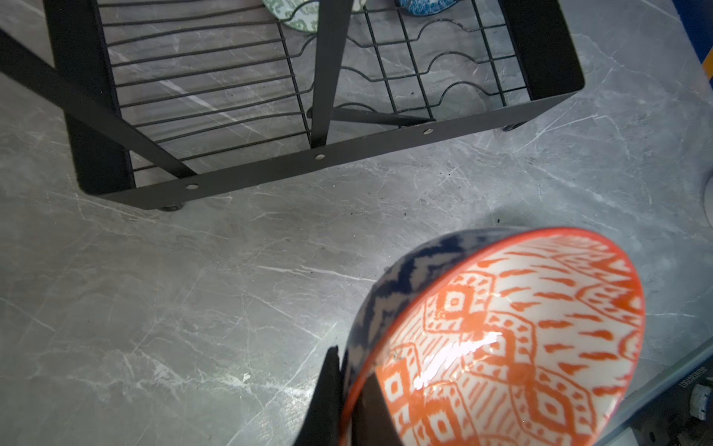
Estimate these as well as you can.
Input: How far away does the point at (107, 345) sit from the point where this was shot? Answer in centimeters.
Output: 20.9 centimeters.
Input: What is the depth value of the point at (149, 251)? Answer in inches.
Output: 8.7 inches.
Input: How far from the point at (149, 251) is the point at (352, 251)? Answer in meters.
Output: 0.182 meters.
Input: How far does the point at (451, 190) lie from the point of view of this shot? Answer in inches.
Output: 10.8 inches.
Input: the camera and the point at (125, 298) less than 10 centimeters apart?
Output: No.
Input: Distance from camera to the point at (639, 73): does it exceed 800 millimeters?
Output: No.
